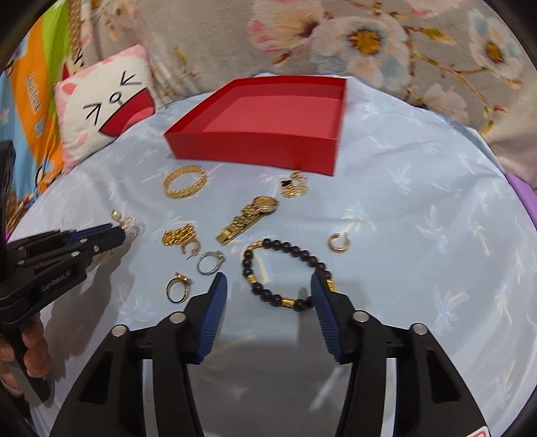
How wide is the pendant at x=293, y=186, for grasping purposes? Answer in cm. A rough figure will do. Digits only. 3
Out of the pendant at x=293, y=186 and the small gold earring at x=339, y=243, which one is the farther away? pendant
